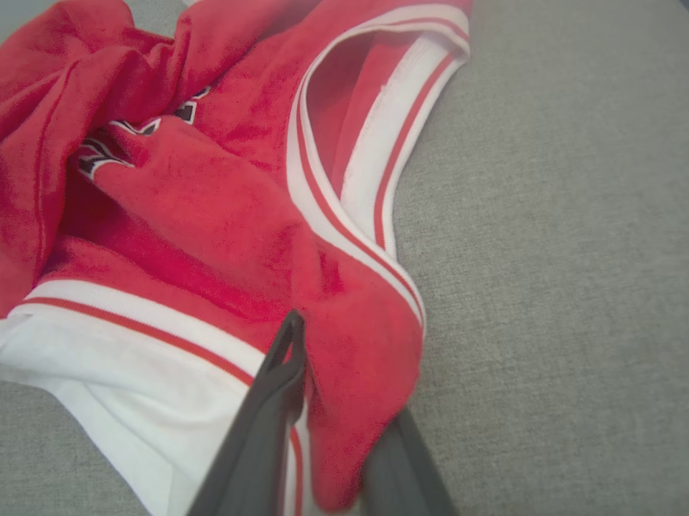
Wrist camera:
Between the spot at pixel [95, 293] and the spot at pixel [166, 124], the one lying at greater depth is the spot at pixel [166, 124].
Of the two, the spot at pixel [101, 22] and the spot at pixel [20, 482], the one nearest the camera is the spot at pixel [20, 482].
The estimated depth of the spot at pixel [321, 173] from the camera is 133 millimeters.
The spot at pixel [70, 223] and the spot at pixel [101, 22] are 97 millimeters apart.
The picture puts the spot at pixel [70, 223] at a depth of 139 millimeters.
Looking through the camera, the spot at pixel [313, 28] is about 169 millimeters away.
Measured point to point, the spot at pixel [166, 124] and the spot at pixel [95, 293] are 72 millimeters apart.
